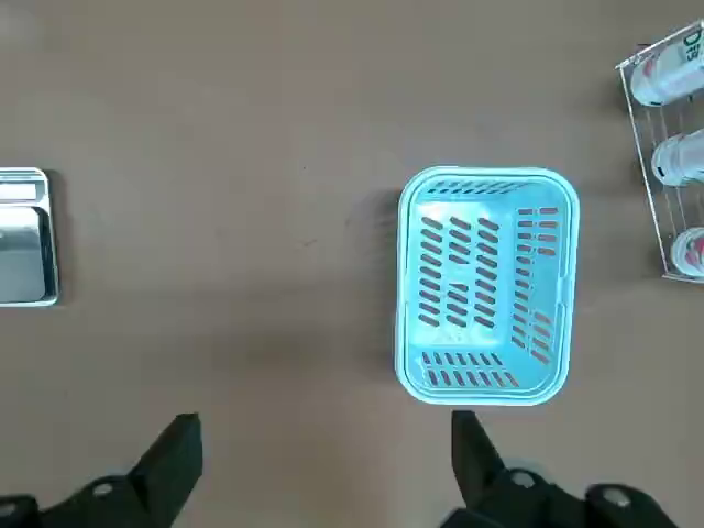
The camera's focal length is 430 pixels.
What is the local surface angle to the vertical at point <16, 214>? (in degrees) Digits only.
88
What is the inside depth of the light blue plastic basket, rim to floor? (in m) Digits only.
0.149
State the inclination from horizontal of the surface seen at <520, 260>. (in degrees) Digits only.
84
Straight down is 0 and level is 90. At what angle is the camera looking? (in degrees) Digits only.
6
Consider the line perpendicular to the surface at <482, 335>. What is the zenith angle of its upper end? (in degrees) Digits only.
1
